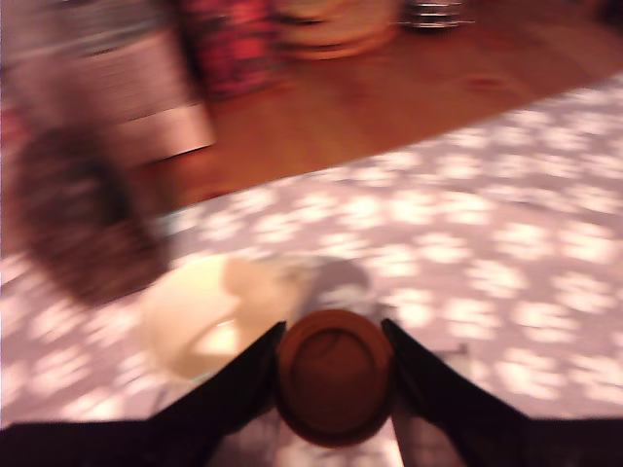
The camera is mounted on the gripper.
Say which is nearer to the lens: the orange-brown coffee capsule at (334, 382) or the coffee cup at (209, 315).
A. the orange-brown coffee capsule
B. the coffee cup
A. the orange-brown coffee capsule
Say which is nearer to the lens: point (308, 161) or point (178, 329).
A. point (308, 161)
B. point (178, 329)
B. point (178, 329)
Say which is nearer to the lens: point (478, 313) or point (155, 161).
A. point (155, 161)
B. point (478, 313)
B. point (478, 313)
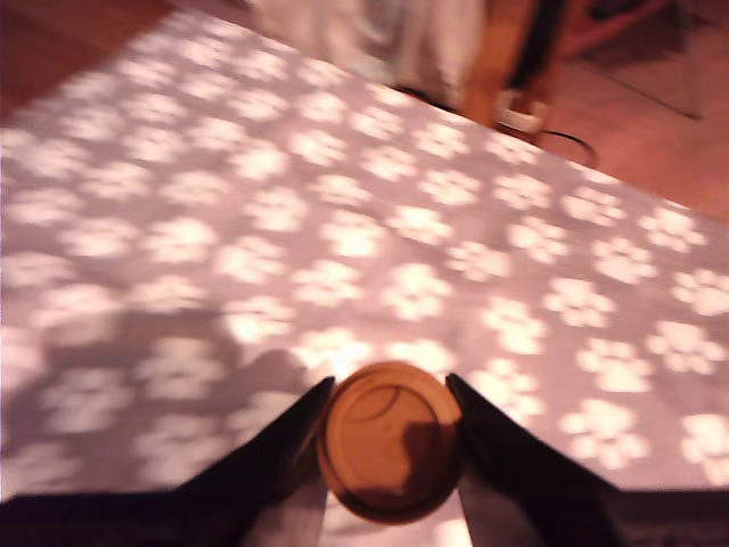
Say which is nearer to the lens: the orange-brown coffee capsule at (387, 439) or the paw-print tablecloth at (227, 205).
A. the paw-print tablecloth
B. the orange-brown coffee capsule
B. the orange-brown coffee capsule
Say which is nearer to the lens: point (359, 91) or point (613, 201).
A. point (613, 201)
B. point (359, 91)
A. point (613, 201)
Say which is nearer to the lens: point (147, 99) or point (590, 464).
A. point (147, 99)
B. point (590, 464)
B. point (590, 464)
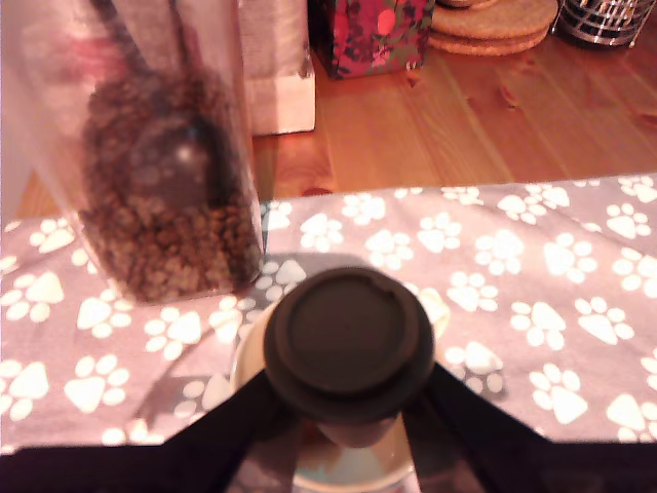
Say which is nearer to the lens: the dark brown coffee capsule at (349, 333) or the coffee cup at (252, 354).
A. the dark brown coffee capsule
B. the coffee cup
A. the dark brown coffee capsule
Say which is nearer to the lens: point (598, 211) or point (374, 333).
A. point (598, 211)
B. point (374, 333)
B. point (374, 333)
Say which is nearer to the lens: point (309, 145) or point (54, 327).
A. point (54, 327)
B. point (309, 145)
A. point (54, 327)
